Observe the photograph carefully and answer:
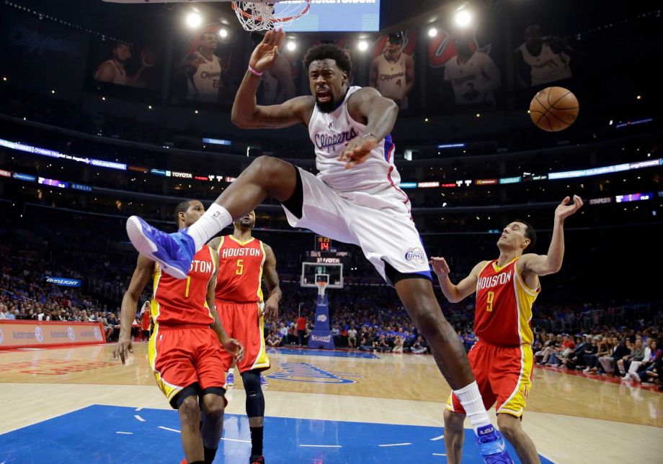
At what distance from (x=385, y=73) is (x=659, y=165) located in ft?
57.5

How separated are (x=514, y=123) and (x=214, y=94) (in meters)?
22.3

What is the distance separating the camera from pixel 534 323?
1054 inches

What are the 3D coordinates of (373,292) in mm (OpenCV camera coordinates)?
(3185, 4574, 37500)

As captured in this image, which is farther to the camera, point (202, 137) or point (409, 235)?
point (202, 137)

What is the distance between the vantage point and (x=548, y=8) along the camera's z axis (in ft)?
99.8

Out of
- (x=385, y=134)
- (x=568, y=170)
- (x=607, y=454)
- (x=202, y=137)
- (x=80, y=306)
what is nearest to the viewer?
(x=385, y=134)

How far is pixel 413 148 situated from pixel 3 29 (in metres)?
29.3

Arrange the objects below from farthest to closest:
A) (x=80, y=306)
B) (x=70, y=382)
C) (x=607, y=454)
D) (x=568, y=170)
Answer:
(x=568, y=170), (x=80, y=306), (x=70, y=382), (x=607, y=454)

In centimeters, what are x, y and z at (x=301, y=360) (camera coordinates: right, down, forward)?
(-94, 405, 1557)

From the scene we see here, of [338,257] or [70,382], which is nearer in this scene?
[70,382]

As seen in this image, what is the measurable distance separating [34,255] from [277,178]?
34.1 meters

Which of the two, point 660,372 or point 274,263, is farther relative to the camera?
point 660,372

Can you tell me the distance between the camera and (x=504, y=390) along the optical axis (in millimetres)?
3912

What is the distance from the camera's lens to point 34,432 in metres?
4.92

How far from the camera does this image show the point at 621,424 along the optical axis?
7211 mm

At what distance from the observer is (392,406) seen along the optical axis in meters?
7.86

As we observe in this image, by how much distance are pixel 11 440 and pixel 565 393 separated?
9.94 meters

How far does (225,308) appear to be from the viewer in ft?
17.7

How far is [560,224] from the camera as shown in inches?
149

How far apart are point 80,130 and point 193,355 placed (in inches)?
1423

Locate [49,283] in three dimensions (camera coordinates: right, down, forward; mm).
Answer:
(-16468, 2987, 28969)

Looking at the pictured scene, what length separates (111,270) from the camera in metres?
34.5
